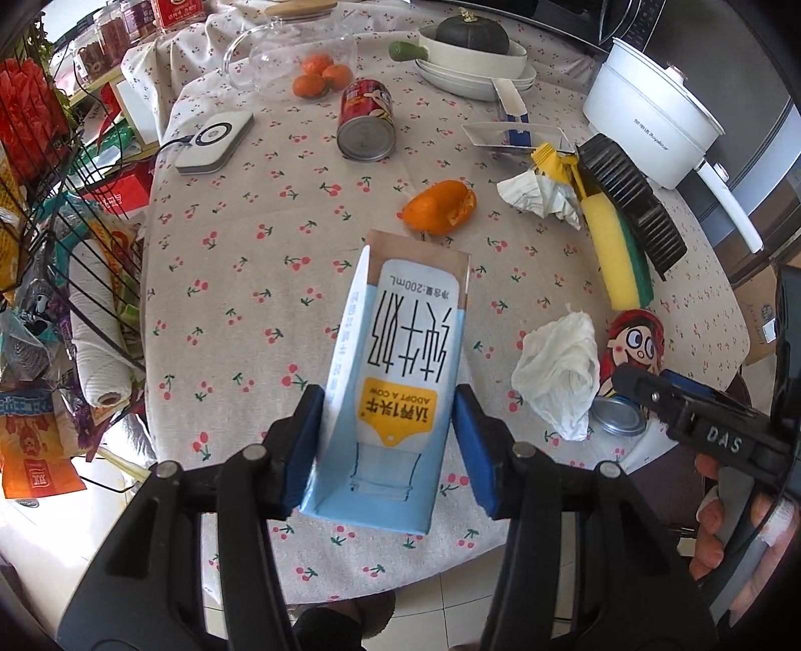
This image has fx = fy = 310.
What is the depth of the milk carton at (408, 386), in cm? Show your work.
Physical size ≈ 4.6 cm
Opposite edges: (329, 371), (453, 395)
Size in pixels = sqrt((453 - 329)^2 + (395 - 371)^2) = 126 px
Depth = focal length * physical size / size in pixels = 310 * 4.6 / 126 = 11.3 cm
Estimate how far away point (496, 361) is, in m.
0.19
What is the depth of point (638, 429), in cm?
14.4
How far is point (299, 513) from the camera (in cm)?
14.4
